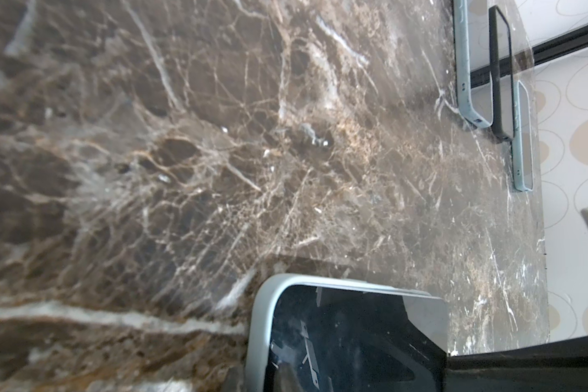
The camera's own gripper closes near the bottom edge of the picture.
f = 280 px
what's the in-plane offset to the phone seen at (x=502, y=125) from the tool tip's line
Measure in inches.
Right 11.9in, then up 1.4in
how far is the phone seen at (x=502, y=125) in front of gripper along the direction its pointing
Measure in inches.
11.3in
